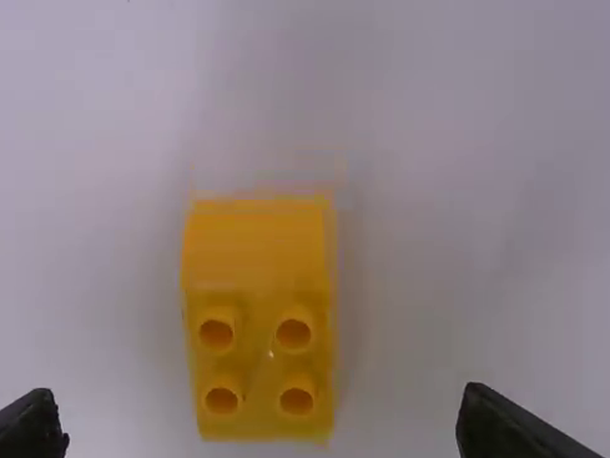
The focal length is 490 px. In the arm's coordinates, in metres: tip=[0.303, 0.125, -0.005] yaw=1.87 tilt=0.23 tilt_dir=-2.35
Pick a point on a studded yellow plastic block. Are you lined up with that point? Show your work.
Studded yellow plastic block: at (261, 267)
Where the gripper would land: (264, 390)
Gap right in the image ≈ 0.000 m
Gap up in the image ≈ 0.027 m
Image right, in the arm's axes = (cos(yaw), sin(yaw)) = (cos(1.87), sin(1.87)) = (-0.295, 0.956)
Image up, in the arm's axes = (-sin(yaw), cos(yaw)) = (-0.956, -0.295)
Move = gap right × image right + gap up × image up = 0.000 × (-0.295, 0.956) + 0.027 × (-0.956, -0.295) = (-0.026, -0.008) m
Target = tip + move = (0.303, 0.125) + (-0.026, -0.008) = (0.277, 0.117) m
Distance to move = √((-0.026)² + (-0.008)²) = 0.027 m
Lined up (within 0.02 m)? 0.027 ≥ 0.02, so no
